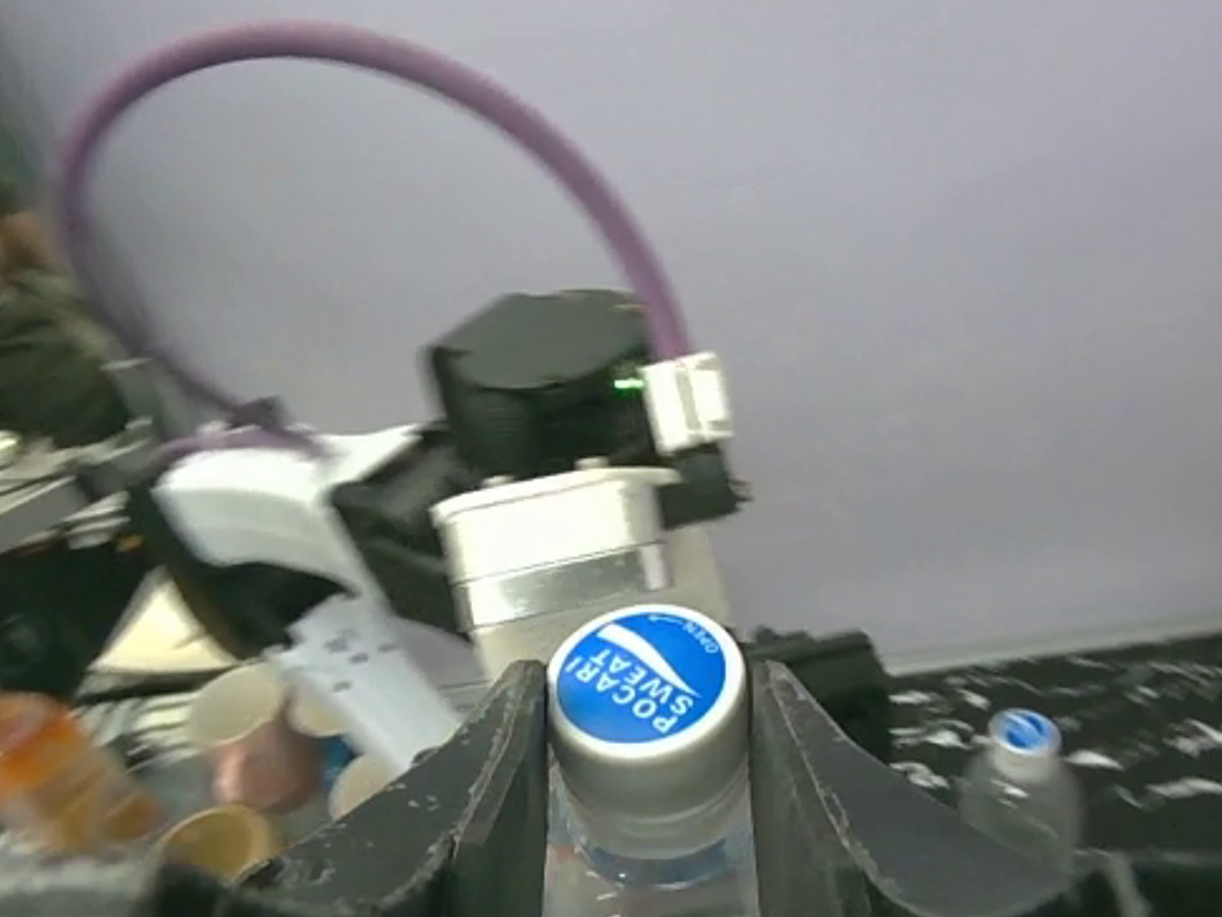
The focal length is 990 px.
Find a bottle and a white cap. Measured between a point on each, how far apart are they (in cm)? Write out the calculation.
Bottle: at (18, 757), depth ≈ 73.6 cm
White cap: at (646, 681), depth ≈ 12.7 cm
Difference across the image ≈ 50.4 cm
Depth difference = 73.6 − 12.7 = 60.9 cm
Total distance = √(difference across the image² + depth difference²) = √(50.4² + 60.9²) = 79.1 cm
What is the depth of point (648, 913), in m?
0.139
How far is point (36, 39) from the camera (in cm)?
59.0
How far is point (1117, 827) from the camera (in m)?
0.695
